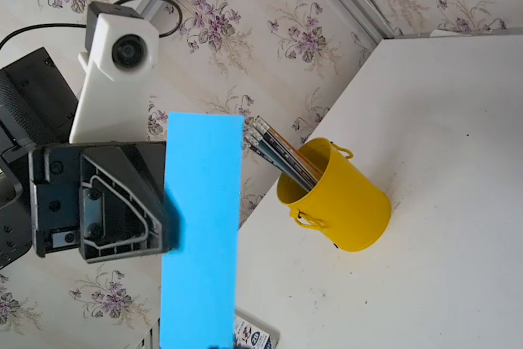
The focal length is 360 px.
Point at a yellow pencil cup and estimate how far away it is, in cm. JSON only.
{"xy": [345, 208], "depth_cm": 43.5}
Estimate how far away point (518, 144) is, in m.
0.379
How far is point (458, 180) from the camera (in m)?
0.411
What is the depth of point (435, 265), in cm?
37.6
